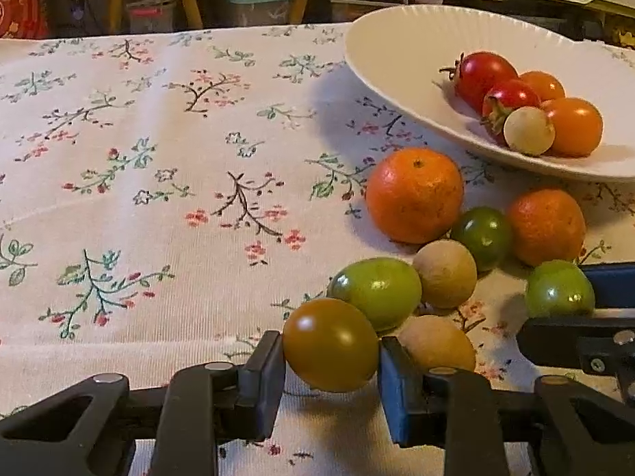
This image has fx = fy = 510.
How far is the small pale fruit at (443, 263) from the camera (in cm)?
20.0
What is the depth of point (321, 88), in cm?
31.8
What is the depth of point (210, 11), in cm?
117.1
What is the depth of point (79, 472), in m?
0.060
